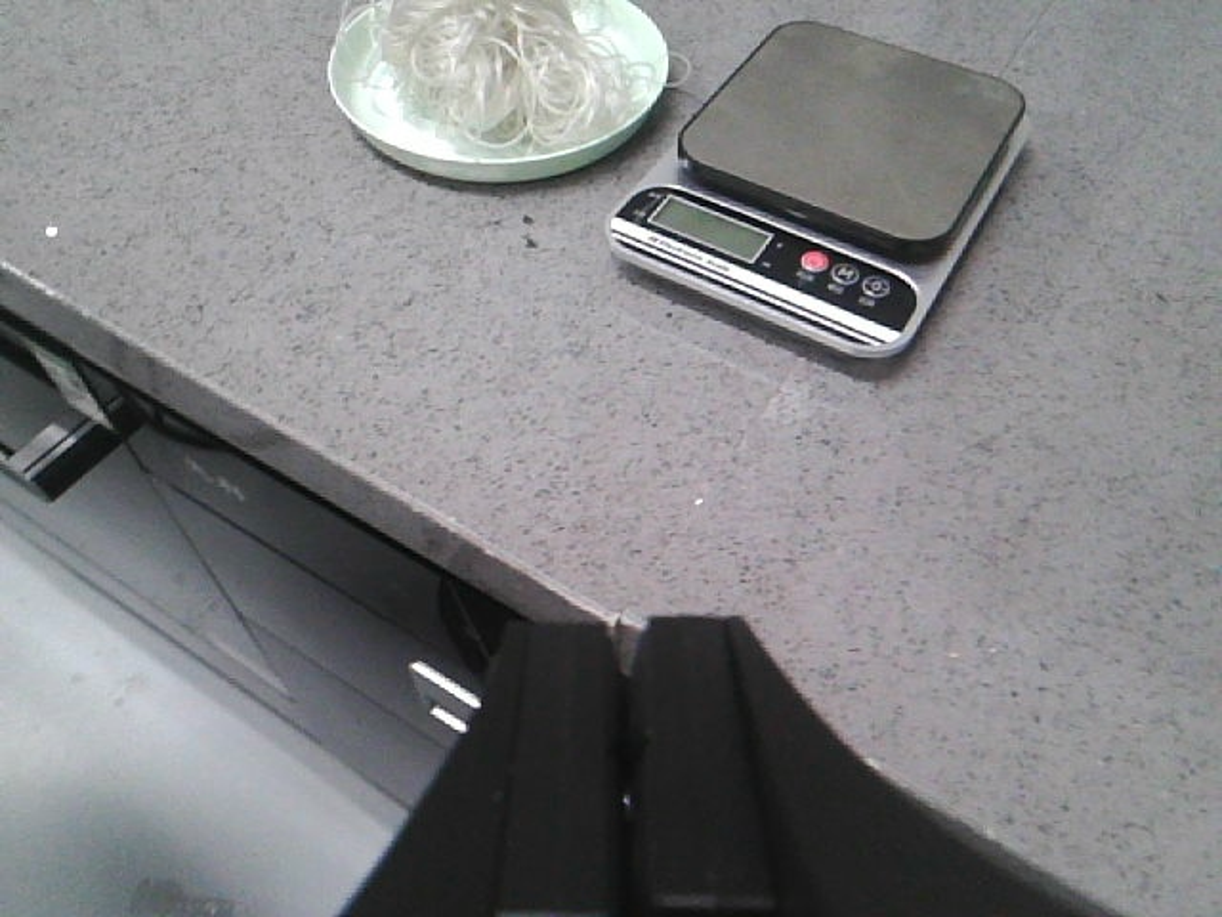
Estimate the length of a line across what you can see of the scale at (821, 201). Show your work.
Real span ≈ 14.0 cm
Edges: (699, 112), (965, 245)
Span in pixels = √((965 - 699)² + (245 - 112)²) = 297 px
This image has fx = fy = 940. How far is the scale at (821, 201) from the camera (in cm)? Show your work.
Depth = focal length × real span / span in pixels = 940 × 14.0 / 297 = 44.3 cm
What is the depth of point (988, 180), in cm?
44.3
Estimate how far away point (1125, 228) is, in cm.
46.7
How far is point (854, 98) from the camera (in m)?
0.467
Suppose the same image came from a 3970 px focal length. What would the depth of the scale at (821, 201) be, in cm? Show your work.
Depth = focal length × real span / span in pixels = 3970 × 14.0 / 297 = 187.1 cm
